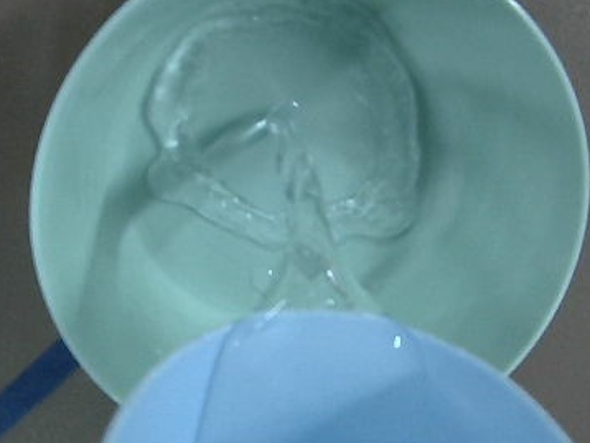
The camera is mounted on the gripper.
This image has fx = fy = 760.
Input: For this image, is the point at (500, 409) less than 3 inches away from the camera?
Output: nope
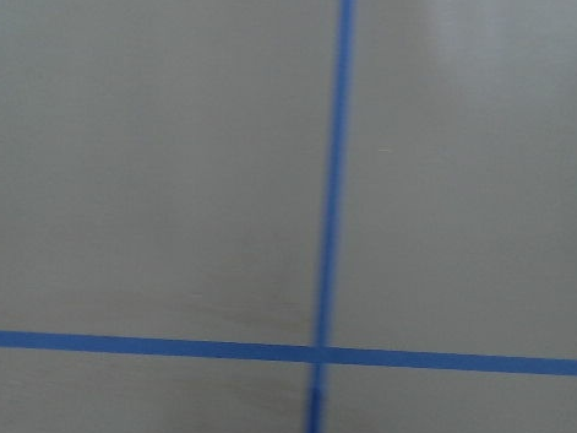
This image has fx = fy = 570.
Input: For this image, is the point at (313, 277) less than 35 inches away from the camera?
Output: yep
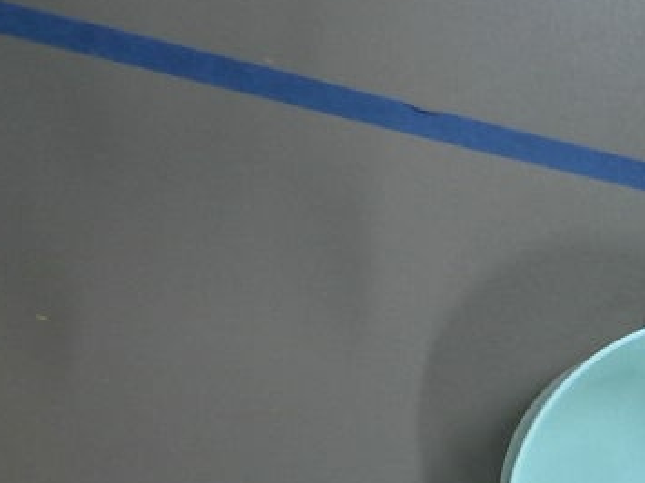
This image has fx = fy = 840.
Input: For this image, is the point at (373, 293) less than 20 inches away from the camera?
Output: yep
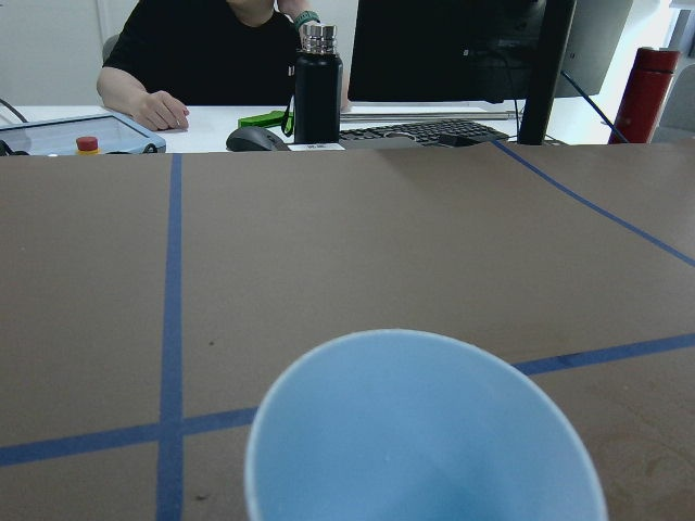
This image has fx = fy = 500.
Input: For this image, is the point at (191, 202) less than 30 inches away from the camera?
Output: yep
